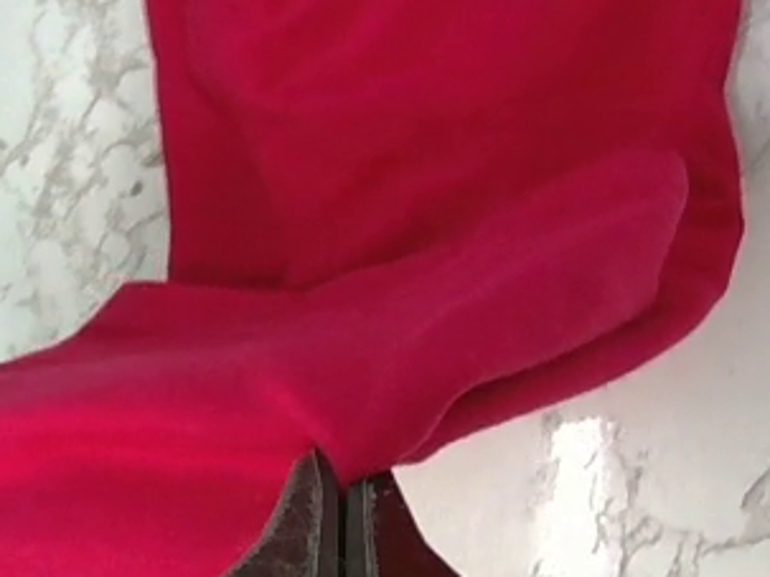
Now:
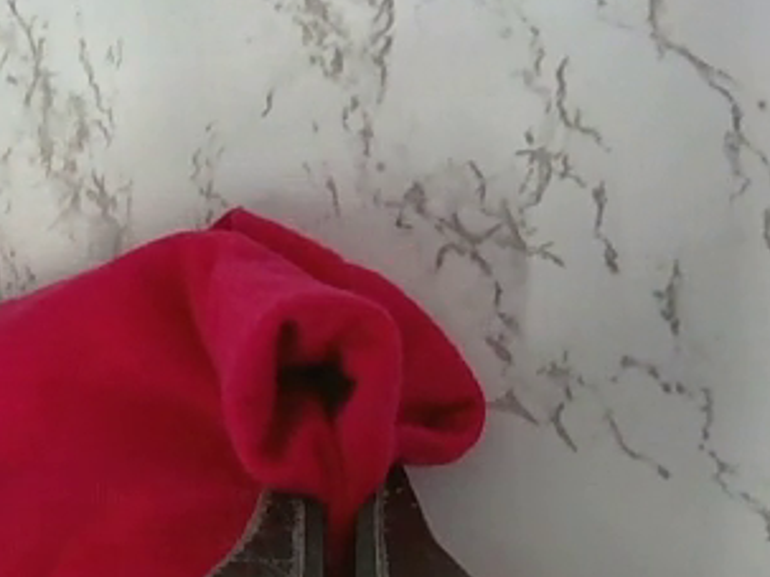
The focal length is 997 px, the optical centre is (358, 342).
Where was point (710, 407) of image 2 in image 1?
out of view
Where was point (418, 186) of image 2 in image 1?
out of view
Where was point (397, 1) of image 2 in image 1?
out of view
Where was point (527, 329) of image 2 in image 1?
out of view
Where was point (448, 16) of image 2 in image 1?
out of view
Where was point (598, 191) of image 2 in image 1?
out of view
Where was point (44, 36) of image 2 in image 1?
out of view
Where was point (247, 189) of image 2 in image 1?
out of view
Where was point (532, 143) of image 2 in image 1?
out of view
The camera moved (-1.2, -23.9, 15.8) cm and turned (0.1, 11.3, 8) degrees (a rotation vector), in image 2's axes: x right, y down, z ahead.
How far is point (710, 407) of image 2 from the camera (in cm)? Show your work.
Same point in image 1: out of view, so can't triangulate
Estimated depth ≈ 13.9 cm
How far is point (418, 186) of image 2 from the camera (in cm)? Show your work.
Same point in image 1: out of view, so can't triangulate
Estimated depth ≈ 14.9 cm
